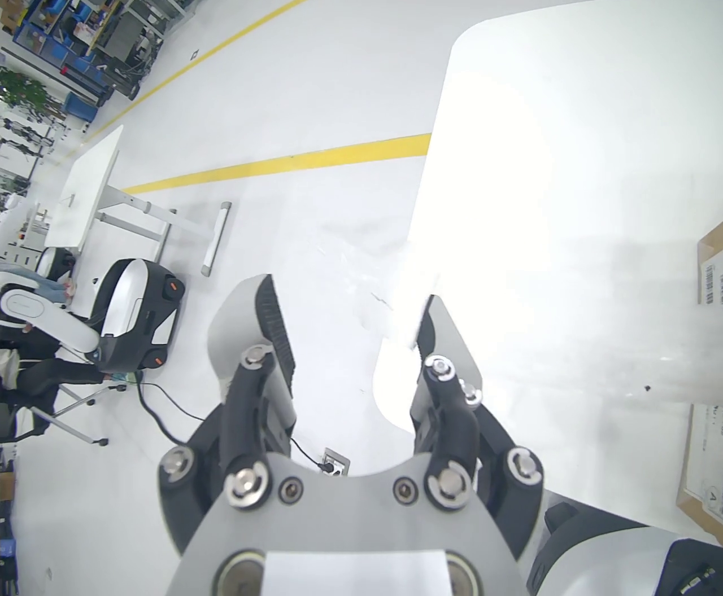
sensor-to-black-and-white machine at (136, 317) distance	142 cm
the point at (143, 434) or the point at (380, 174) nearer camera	The point at (380, 174)
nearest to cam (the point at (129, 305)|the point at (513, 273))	The point at (513, 273)
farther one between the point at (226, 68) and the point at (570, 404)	The point at (226, 68)
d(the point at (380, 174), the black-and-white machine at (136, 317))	146 cm
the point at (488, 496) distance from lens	7 cm
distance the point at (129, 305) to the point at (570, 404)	184 cm
